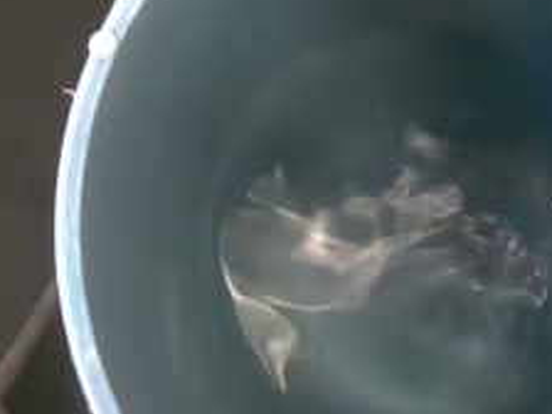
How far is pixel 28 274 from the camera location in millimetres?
328

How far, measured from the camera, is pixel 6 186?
0.326 meters

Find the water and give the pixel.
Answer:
(407, 267)

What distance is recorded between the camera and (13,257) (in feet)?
1.072

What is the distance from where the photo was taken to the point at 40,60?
1.088 feet
